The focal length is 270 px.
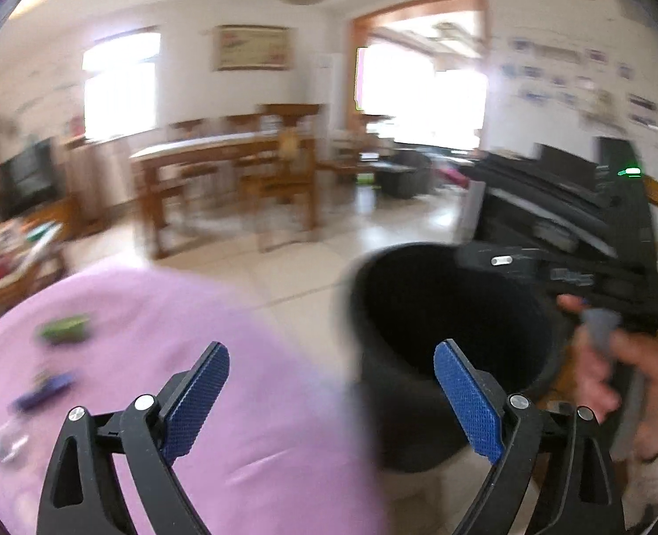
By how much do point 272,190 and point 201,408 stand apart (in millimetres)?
1718

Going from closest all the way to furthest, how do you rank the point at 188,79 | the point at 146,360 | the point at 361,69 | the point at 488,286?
the point at 146,360 < the point at 488,286 < the point at 188,79 < the point at 361,69

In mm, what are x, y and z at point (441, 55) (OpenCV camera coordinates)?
(1800, -3436, 3131)

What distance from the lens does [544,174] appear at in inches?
44.61

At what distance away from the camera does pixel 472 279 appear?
370mm

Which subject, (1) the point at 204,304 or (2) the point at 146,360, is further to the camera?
(1) the point at 204,304

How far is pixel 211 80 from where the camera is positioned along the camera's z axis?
2354mm

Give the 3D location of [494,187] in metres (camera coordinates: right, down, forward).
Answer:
(1.000, -0.490, 1.381)

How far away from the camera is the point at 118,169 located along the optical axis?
221.4 centimetres

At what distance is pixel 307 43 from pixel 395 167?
2.05 meters

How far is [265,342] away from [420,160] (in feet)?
9.78

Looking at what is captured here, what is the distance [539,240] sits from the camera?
1095 mm

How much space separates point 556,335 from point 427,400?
190 mm

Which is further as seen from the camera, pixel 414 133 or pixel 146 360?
pixel 414 133

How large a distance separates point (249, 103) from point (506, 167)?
277.5cm

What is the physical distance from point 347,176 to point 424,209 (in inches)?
35.70

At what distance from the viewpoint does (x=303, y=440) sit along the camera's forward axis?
0.15 meters

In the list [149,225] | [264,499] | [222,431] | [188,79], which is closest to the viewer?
[264,499]

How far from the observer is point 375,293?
13.63 inches

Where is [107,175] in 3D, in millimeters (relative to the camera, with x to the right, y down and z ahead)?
(-2455, -1039, 2149)

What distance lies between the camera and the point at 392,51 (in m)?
2.95

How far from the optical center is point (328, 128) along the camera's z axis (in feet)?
9.81

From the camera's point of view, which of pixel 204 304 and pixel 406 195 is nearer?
pixel 204 304
